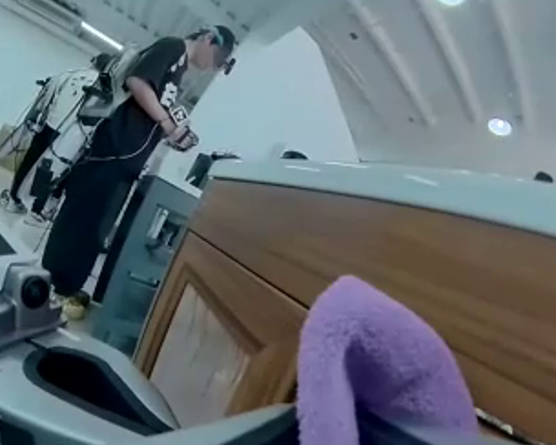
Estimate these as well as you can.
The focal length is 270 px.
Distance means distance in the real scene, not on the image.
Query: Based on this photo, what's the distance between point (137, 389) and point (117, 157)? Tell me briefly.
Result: Straight line: 127.1 centimeters.
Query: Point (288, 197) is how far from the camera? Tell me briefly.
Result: Looks like 21.2 centimeters.
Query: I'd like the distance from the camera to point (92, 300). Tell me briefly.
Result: It's roughly 149.8 centimeters from the lens.
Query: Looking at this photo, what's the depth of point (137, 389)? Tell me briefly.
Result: Approximately 12.7 centimeters.
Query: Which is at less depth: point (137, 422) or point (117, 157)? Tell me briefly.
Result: Point (137, 422), by the look of it.
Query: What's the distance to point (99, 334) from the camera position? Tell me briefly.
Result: Roughly 95.9 centimeters.
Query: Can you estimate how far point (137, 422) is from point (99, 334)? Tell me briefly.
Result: Straight line: 111.5 centimeters.
